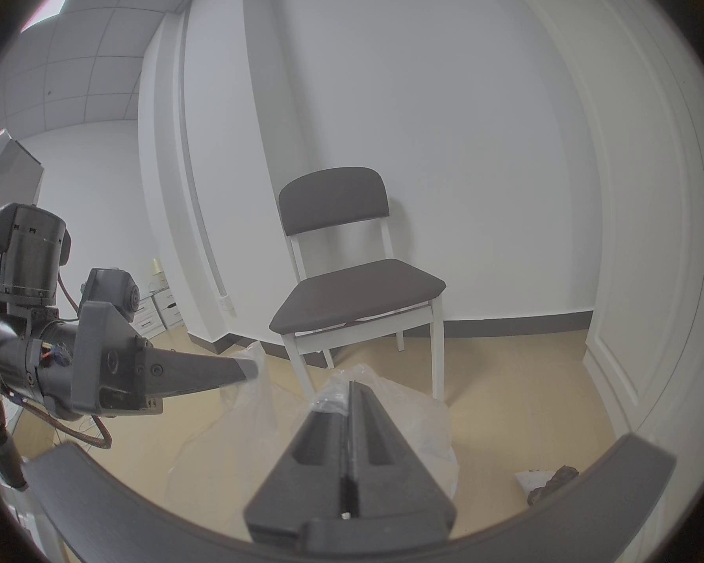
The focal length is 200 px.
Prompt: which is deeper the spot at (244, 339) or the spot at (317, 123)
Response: In terms of distance to the camera, between the spot at (244, 339) and the spot at (317, 123) the larger belongs to the spot at (244, 339).

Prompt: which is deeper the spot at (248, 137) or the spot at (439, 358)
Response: In terms of distance to the camera, between the spot at (248, 137) and the spot at (439, 358) the larger belongs to the spot at (248, 137).

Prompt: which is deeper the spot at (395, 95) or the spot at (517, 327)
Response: In terms of distance to the camera, between the spot at (395, 95) and the spot at (517, 327) the larger belongs to the spot at (517, 327).

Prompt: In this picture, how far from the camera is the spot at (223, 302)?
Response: Measured from the camera, the spot at (223, 302) is 107.1cm away.

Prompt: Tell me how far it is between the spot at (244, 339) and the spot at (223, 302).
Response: The distance of the spot at (244, 339) from the spot at (223, 302) is about 27.2cm.

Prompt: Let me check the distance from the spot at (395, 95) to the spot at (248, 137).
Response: The estimated distance from the spot at (248, 137) to the spot at (395, 95) is 60.7cm.

